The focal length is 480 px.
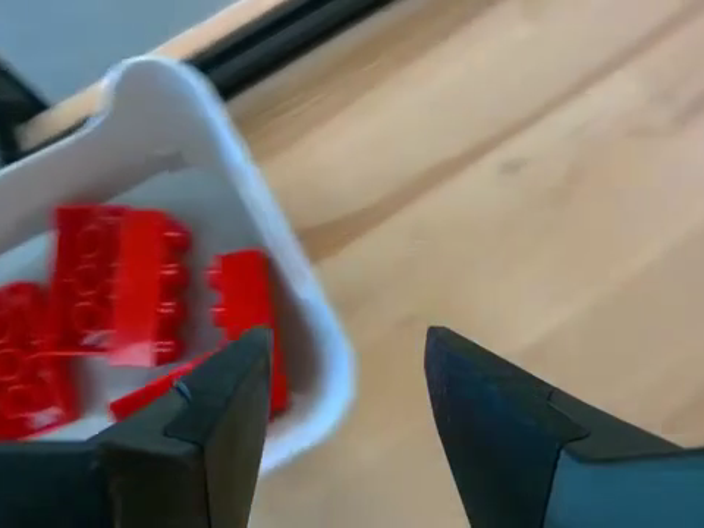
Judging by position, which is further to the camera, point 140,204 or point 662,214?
point 662,214

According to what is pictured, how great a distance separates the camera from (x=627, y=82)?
26.4cm

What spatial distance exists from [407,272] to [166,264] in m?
0.113

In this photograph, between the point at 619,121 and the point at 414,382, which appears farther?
the point at 619,121

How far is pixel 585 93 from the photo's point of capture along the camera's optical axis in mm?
261

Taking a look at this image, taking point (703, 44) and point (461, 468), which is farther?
point (703, 44)

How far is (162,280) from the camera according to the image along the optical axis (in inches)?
7.64

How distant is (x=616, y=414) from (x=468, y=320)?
8.3 centimetres

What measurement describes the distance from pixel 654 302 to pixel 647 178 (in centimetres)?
6.4

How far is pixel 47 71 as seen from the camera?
9.31 inches

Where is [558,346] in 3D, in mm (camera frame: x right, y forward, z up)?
(99, 238, -40)

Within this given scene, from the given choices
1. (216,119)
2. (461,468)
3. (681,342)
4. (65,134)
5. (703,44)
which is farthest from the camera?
(703,44)

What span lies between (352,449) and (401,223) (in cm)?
11.1

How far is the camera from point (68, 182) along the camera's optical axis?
0.630 feet

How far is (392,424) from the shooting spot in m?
0.224

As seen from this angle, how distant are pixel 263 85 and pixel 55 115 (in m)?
0.106

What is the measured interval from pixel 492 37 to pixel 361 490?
240 mm

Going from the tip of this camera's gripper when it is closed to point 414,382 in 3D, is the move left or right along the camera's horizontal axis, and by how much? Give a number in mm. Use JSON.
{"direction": "right", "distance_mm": 28}

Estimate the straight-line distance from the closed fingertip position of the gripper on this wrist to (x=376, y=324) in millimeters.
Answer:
122

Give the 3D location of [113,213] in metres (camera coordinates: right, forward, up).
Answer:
(-0.104, 0.198, 0.022)

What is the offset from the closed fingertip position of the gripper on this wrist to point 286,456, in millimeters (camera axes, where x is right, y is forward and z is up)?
(-21, 31, -38)

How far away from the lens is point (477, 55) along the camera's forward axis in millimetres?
258

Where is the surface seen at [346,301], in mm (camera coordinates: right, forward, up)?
(-3, 231, -18)

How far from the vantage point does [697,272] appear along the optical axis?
0.251m

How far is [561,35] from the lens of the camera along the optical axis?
265 millimetres

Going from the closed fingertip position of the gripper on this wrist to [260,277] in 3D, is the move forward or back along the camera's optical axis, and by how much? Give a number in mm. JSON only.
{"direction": "forward", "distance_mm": 82}

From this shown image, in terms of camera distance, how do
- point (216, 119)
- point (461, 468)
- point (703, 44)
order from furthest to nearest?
point (703, 44) > point (216, 119) > point (461, 468)
